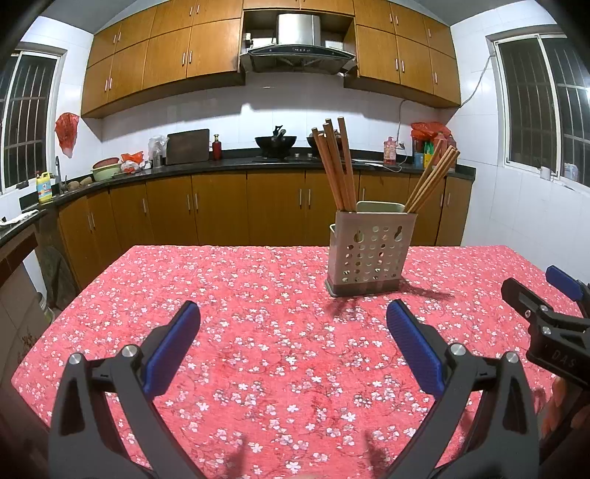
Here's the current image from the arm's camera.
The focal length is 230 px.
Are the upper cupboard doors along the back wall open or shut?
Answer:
All shut
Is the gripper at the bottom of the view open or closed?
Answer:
The gripper is open, with its two fingers spread wide apart.
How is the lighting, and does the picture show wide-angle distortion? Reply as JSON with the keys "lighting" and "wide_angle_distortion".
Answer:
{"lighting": "bright", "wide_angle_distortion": true}
Is the red floral tablecloth seen at 258,332 nearer to the point the photo was taken from than the point at 423,330? Return a boolean.
Answer:
false
Which is the more faraway one, the point at 130,309 or the point at 194,328?
Answer:
The more distant is the point at 130,309.
Compare the depth of the wok seen at 276,142 and the beige perforated utensil holder seen at 371,254. Which is farther?
Answer:
The more distant is the wok.
What is the direct line distance between the red floral tablecloth seen at 258,332 and the point at 156,266?
Answer:
About 11.7 in, straight-line.
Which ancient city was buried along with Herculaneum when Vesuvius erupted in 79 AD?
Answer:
Pompeii was buried along with Herculaneum in that eruption.
